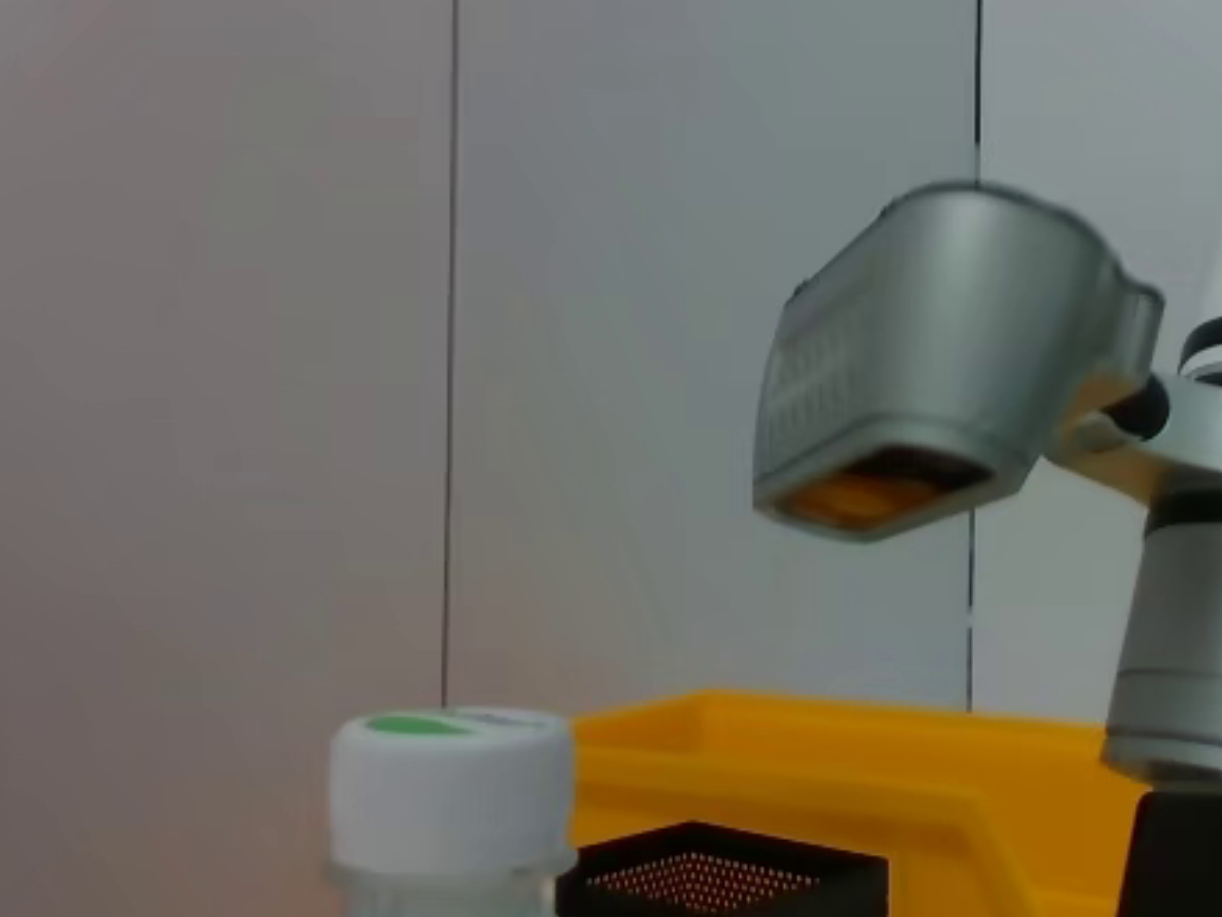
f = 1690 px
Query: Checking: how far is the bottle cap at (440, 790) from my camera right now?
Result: Maybe 0.223 m.
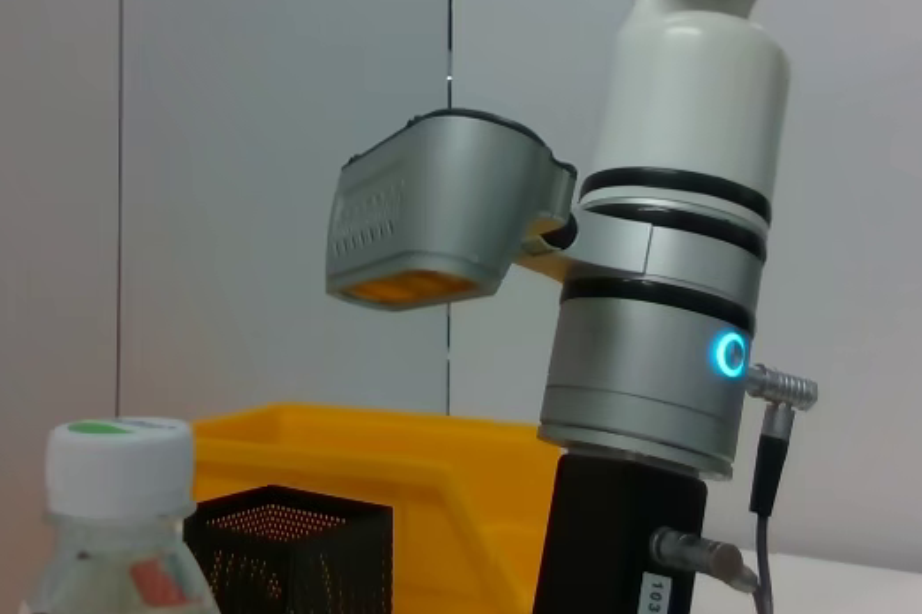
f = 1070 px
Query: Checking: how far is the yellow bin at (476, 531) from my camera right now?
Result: Maybe 0.492 m.
